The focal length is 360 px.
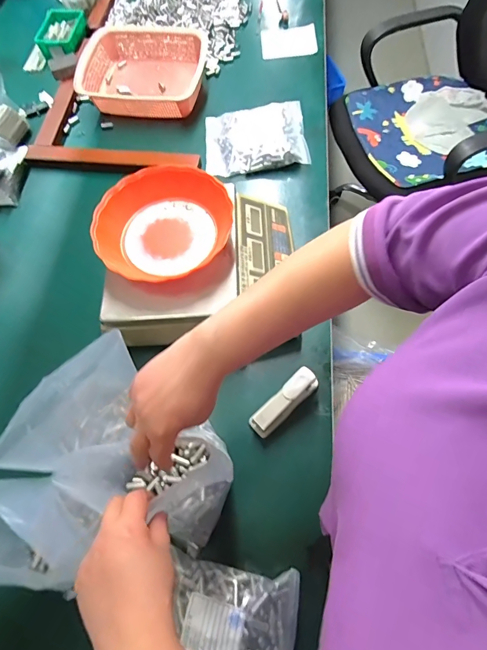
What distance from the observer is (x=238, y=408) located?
1.932 feet

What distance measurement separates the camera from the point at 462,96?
3.710ft

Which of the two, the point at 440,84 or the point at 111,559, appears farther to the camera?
the point at 440,84

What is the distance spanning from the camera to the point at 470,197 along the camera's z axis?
247 mm

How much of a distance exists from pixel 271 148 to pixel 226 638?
822 millimetres

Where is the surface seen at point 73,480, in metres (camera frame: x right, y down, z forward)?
(-0.205, 0.188, 0.440)

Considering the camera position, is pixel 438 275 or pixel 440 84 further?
pixel 440 84

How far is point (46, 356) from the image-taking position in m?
0.67

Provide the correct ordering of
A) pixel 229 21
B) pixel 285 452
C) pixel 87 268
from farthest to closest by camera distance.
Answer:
pixel 229 21, pixel 87 268, pixel 285 452

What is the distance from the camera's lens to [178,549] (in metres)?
0.48

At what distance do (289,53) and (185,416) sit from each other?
42.55 inches

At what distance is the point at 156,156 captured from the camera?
0.81 meters

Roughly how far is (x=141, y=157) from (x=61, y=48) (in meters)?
0.50

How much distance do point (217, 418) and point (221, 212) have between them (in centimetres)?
32.6

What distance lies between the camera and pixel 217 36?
1022 mm

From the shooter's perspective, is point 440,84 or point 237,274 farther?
point 440,84

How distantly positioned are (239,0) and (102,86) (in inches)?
20.57

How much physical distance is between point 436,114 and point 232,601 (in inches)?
54.84

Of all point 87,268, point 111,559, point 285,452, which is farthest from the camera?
point 87,268

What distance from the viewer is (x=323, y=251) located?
0.32m

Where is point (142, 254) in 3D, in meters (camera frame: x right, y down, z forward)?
(-0.160, -0.111, 0.576)

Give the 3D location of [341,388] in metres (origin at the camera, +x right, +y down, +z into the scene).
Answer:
(0.307, 0.199, 1.143)

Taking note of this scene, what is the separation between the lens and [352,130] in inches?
48.16
